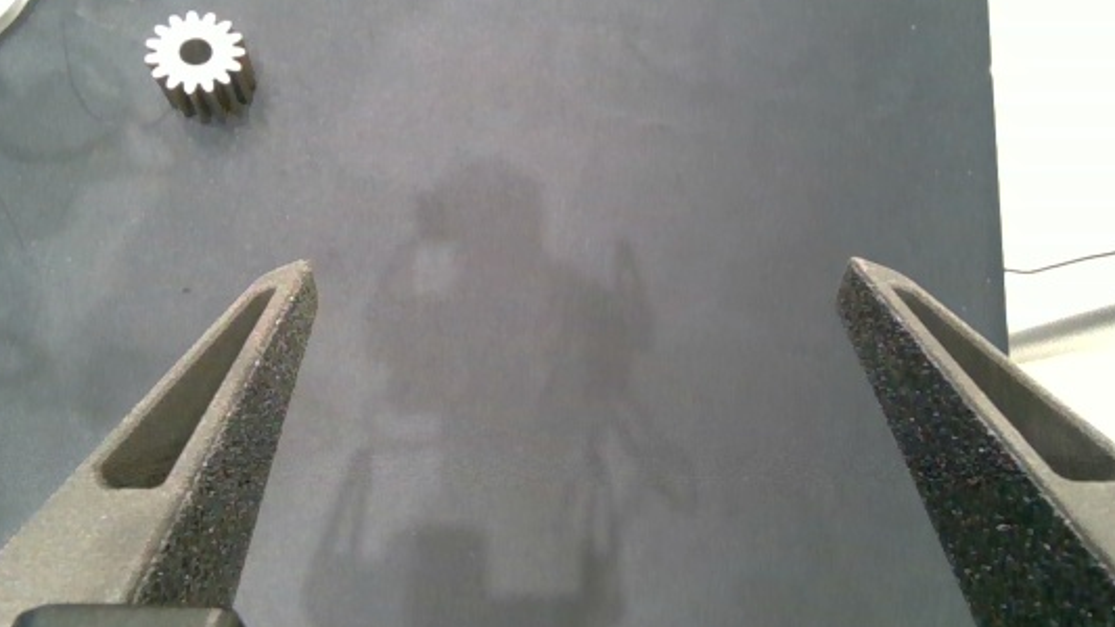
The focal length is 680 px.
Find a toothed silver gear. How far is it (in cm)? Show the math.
Pixel: (197, 59)
Opposite edges: (181, 16), (218, 116)
Size in the image = sqrt((218 - 181)^2 + (116 - 16)^2) = 107 px
Physical size: about 4.6 cm
Distance = focal length * physical size / size in the image = 680 * 4.6 / 107 = 29.2 cm
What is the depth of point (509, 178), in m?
0.34
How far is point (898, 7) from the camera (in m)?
0.41
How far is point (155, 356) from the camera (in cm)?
29.1
